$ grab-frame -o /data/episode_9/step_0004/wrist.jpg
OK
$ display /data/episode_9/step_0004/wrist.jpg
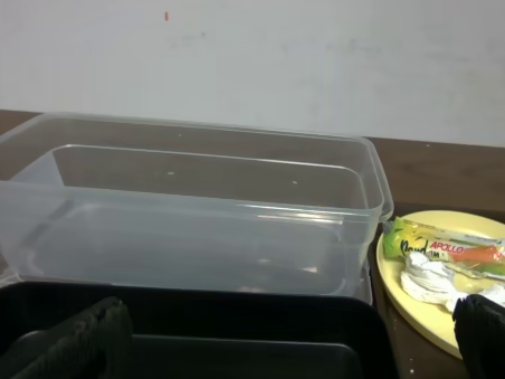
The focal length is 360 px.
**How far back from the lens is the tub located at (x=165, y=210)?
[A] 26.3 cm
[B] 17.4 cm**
A

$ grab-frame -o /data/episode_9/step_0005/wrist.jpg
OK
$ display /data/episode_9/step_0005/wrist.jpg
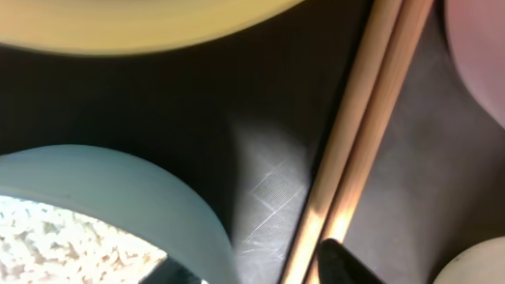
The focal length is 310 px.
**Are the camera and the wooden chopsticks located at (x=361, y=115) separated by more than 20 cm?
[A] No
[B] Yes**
A

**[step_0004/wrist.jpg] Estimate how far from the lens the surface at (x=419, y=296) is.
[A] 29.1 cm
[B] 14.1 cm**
A

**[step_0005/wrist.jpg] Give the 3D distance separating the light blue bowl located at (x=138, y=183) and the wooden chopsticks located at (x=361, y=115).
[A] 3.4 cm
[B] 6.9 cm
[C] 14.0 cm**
B

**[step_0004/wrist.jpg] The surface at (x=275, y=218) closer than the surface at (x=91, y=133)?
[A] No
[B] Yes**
B

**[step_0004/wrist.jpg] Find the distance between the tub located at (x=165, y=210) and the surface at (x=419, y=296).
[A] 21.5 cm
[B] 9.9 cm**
A

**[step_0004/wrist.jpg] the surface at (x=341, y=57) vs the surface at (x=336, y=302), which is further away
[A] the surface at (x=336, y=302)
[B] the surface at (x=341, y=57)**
B

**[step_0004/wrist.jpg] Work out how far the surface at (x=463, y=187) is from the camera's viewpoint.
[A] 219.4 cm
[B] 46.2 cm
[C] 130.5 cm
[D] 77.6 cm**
B

